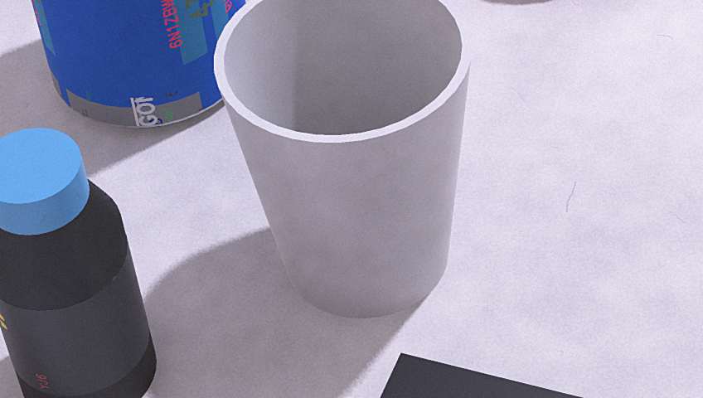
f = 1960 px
**Which is nearer to the camera, would you say: the surface at (24, 125) or the surface at (19, 153)?
A. the surface at (19, 153)
B. the surface at (24, 125)**
A.

**please estimate depth for the bottle @ (67, 277)
A. 2347 millimetres
B. 1147 millimetres
C. 561 millimetres
D. 4802 millimetres**
C.

**Let me know whether the cup @ (353, 188) is farther from the camera than 880 millimetres.
A. No
B. Yes**
A.

**Tell me how far into the scene the surface at (585, 157) sits, measured from the camera.
A. 668 millimetres
B. 1002 millimetres
C. 1502 millimetres**
A.

**The surface at (557, 21) or the surface at (417, 46): which one is nearer the camera?
A. the surface at (417, 46)
B. the surface at (557, 21)**
A.

**Give me the range from the camera to the surface at (104, 312).
A. 577 millimetres
B. 1318 millimetres
C. 872 millimetres**
A.

